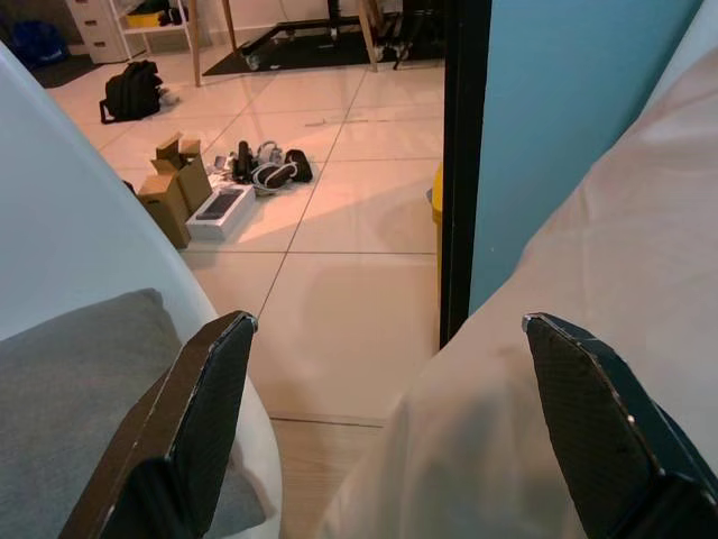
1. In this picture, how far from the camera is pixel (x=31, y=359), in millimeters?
374 millimeters
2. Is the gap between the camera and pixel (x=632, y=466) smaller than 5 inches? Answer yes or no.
yes
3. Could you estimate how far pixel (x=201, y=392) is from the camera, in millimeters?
78 millimeters
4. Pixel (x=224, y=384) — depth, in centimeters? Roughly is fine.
9 centimeters
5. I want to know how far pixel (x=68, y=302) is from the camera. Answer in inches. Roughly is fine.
18 inches
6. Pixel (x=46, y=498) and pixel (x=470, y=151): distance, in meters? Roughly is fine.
0.43 meters
